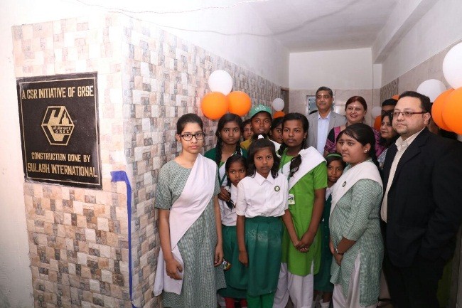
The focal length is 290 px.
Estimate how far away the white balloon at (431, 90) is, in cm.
211.5
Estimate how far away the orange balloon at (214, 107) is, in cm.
231.2
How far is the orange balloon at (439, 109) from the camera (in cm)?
162.1
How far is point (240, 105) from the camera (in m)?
2.54
